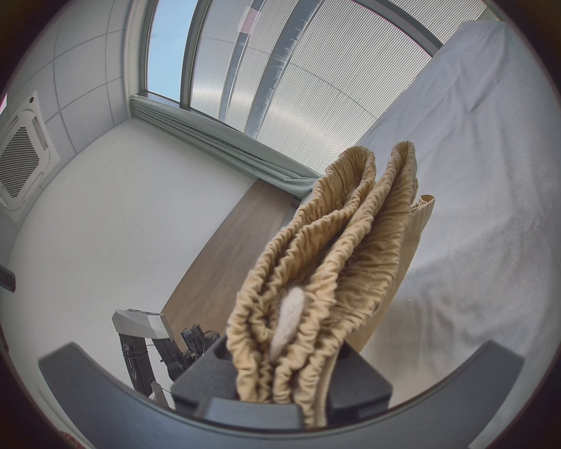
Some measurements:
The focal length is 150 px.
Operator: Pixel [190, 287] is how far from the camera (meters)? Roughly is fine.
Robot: 0.80 meters
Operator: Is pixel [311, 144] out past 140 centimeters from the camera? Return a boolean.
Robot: false
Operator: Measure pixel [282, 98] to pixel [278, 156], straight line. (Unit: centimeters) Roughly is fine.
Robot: 47 centimeters
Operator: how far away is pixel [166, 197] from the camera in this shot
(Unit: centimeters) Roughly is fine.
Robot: 104 centimeters
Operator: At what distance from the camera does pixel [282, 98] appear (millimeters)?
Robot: 921 millimeters
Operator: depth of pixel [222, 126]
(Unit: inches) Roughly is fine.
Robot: 44 inches
